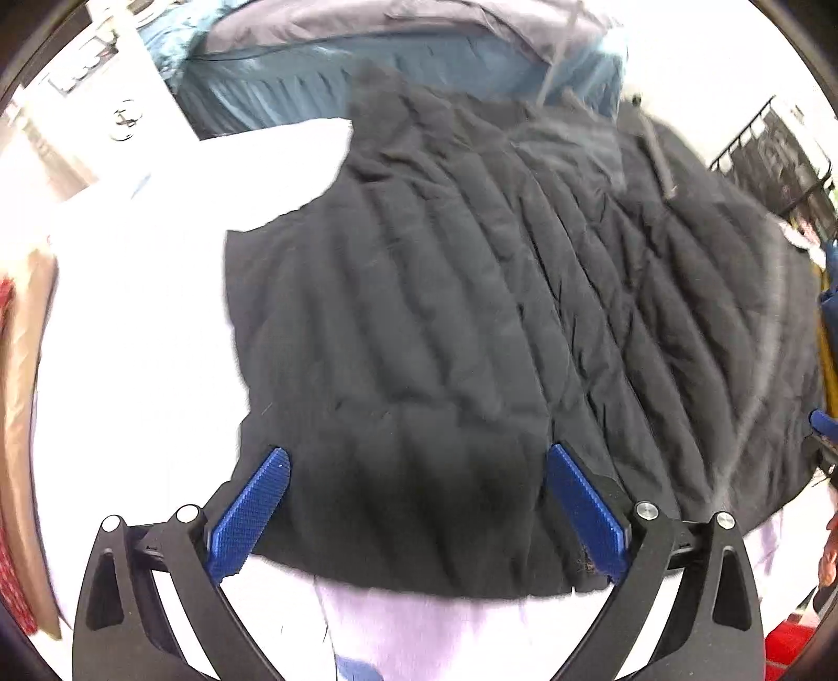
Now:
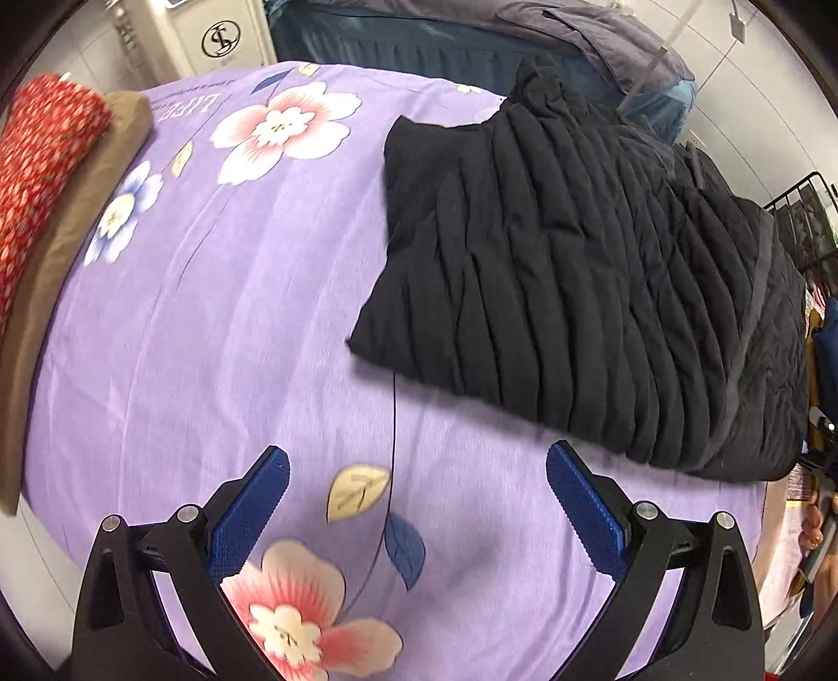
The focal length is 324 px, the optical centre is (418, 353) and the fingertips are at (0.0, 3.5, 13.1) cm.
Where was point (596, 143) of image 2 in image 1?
[476, 186]
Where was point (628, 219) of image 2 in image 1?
[546, 306]
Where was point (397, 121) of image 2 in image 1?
[227, 237]
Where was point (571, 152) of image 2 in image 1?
[419, 233]
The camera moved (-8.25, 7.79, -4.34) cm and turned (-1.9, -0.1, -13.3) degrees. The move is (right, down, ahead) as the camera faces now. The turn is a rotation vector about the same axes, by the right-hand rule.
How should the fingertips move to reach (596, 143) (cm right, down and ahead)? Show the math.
Same point in image 1: (476, 186)
Lens distortion: too large to triangulate
Depth: about 16.2 cm
Right of the camera: about 12.2 cm
Down from the camera: about -14.4 cm
Offset = (right, down, depth) - fingertips = (12.2, -14.4, 16.2) - (0.0, 3.5, 13.1) = (12.2, -17.9, 3.1) cm
Between the fingers? no
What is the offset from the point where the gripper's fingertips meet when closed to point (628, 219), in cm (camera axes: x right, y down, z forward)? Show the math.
Same point in image 1: (546, 306)
Lens distortion: too large to triangulate
Depth: about 16.5 cm
Right of the camera: about 13.7 cm
Down from the camera: about -8.8 cm
Offset = (right, down, depth) - fingertips = (13.7, -8.8, 16.5) - (0.0, 3.5, 13.1) = (13.7, -12.3, 3.4) cm
Between the fingers? no
